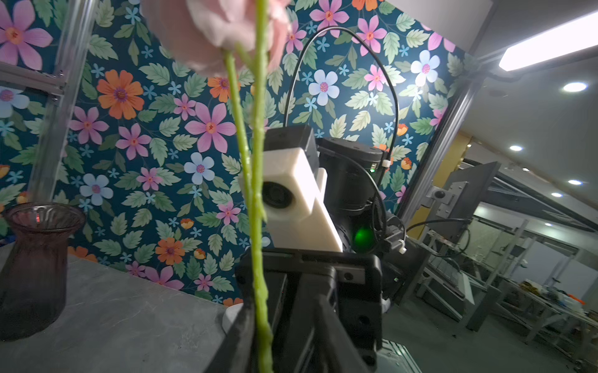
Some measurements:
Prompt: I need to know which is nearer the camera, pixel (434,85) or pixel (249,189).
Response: pixel (249,189)

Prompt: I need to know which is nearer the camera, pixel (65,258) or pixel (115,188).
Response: pixel (65,258)

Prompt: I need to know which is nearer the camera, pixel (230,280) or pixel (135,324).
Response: pixel (135,324)

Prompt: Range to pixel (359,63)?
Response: approx. 58.8 cm

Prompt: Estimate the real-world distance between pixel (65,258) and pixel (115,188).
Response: approx. 25.4 cm

